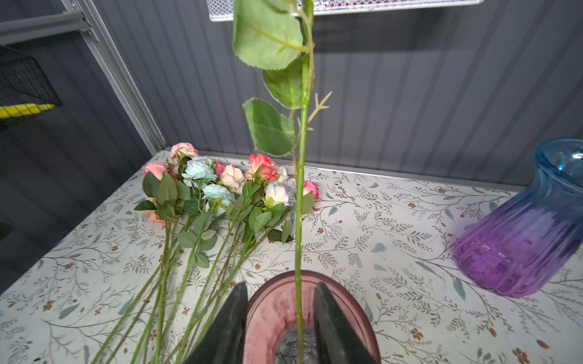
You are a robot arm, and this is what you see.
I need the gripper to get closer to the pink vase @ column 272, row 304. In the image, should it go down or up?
Down

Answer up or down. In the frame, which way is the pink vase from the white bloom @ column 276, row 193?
Down

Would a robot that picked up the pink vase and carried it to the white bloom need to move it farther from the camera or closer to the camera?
Farther

